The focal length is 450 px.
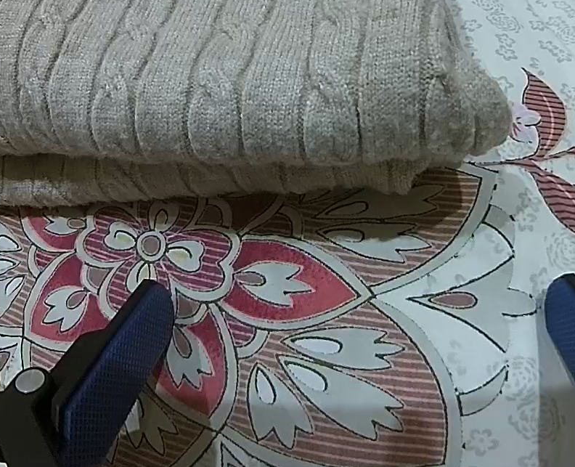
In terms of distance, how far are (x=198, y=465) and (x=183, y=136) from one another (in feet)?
0.26

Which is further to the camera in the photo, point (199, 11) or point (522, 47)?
point (522, 47)

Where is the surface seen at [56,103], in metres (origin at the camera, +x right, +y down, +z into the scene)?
(-0.060, -0.030, 0.099)

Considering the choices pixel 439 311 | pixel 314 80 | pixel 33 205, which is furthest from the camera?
pixel 33 205

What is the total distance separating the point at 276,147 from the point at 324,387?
0.191 feet

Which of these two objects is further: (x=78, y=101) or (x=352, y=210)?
(x=352, y=210)

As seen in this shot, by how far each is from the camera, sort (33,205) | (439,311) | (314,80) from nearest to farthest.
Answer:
(314,80)
(439,311)
(33,205)

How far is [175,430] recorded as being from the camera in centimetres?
10.5

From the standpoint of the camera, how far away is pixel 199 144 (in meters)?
0.10

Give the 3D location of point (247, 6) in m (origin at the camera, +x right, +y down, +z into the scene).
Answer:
(-0.011, -0.054, 0.098)

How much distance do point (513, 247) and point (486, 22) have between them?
0.09 meters

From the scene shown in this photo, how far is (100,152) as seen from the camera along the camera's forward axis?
10.5cm

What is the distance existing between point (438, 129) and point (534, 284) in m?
0.05

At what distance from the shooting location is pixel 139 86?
0.311ft

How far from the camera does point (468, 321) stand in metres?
0.10

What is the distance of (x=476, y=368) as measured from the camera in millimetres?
100

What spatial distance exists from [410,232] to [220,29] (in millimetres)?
72

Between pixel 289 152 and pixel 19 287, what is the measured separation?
0.10 meters

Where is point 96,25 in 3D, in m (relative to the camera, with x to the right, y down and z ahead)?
(-0.053, -0.052, 0.102)

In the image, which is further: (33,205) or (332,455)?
(33,205)

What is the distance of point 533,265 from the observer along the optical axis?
0.350 feet

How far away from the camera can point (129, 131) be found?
98 mm

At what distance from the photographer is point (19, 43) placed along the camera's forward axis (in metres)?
0.10
